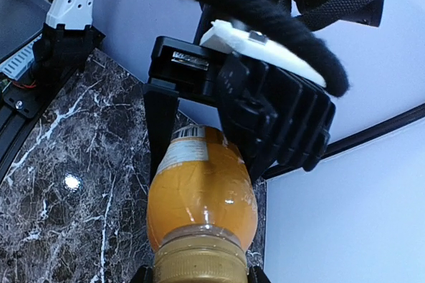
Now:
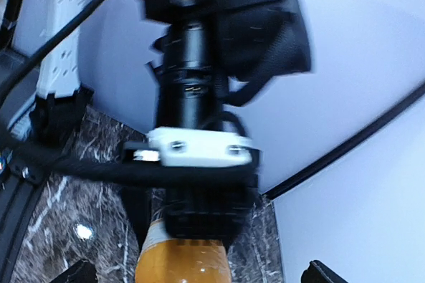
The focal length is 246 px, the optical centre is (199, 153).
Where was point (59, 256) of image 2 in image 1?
[38, 196]
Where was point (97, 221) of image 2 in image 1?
[84, 165]
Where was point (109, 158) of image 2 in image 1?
[109, 104]
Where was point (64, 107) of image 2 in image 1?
[73, 40]
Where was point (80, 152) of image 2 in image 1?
[80, 92]
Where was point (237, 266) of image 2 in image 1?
hidden
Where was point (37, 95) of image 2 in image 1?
[46, 24]
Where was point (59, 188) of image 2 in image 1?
[51, 126]
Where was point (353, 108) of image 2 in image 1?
[366, 105]
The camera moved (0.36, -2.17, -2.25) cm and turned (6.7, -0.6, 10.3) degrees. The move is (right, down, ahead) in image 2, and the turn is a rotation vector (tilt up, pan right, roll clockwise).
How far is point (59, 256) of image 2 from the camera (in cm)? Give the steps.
Same point in image 1: (38, 196)
Lens distortion: too large to triangulate
Depth by eye: about 34.2 cm
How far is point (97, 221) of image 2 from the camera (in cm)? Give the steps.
Same point in image 1: (84, 165)
Lens distortion: too large to triangulate
Depth by eye: about 42.8 cm
